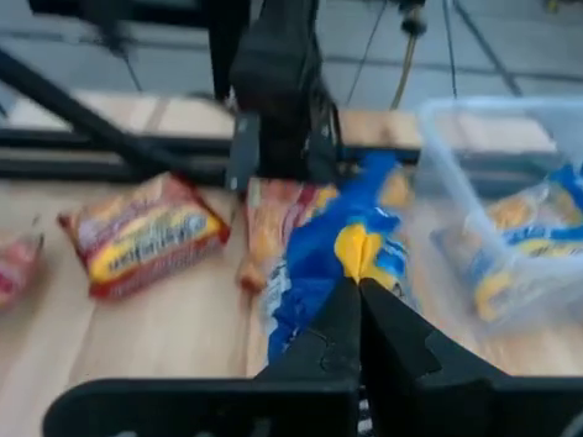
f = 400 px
**Question:** From the camera's view, which side of the blue-and-yellow noodle packet seen at (346, 245) should you push, left or right, to slide it toward the orange packet seen at (146, 232)?
**Answer:** right

**Question:** Which half of the picture (left or right) would you mask so that the orange packet seen at (146, 232) stays visible?
**Answer:** right

**Question:** Switching sharp focus from the orange packet seen at (146, 232) to the blue-and-yellow noodle packet seen at (346, 245), should the focus distance move farther or nearer?
**Answer:** nearer

